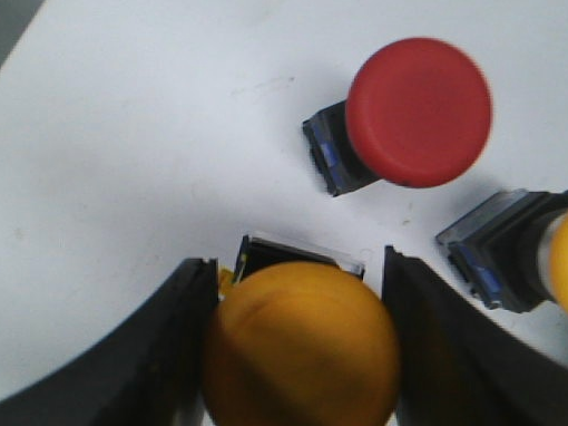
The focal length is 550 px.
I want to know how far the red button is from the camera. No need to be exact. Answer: 132 millimetres
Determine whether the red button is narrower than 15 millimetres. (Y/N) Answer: N
